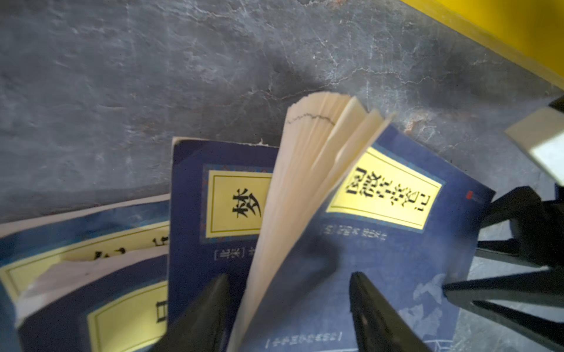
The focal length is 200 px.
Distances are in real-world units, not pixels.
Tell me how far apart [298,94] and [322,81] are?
0.87 inches

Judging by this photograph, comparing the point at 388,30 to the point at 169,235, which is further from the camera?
the point at 388,30

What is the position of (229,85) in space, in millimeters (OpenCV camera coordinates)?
(-34, -51, 122)

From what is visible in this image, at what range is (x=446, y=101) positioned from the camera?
0.190 m

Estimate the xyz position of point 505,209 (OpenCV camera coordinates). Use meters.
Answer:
(0.174, 0.027, 0.156)

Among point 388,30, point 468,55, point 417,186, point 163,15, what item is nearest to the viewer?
point 163,15

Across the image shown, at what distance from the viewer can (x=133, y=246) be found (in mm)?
101

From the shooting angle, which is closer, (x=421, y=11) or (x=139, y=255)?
(x=139, y=255)

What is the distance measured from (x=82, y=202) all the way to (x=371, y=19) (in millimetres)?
220

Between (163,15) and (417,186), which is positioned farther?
(417,186)

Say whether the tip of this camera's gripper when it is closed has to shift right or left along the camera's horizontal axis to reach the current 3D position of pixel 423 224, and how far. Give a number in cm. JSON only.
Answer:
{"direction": "right", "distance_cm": 9.6}

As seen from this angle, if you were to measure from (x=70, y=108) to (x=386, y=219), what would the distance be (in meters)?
0.180

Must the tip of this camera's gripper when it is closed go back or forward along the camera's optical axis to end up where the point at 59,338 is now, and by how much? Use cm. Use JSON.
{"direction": "back", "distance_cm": 2.1}

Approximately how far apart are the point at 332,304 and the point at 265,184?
0.258 ft

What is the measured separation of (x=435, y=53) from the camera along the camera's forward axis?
7.10 inches

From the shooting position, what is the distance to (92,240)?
0.093 meters

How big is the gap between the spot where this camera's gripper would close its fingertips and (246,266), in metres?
0.020

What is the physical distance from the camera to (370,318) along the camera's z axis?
7.5 cm

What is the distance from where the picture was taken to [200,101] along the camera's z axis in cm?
11.8

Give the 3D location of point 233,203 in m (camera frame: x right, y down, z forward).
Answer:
(-0.024, 0.013, 0.091)

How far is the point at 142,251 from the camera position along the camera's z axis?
9.7 centimetres

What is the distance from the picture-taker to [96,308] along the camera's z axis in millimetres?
80

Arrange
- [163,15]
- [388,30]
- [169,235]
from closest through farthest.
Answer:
1. [169,235]
2. [163,15]
3. [388,30]

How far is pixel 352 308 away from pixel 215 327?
63 mm

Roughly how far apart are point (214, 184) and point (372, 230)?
93 millimetres

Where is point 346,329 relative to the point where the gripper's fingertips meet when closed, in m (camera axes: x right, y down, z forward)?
(0.038, 0.039, 0.028)

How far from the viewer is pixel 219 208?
8.9cm
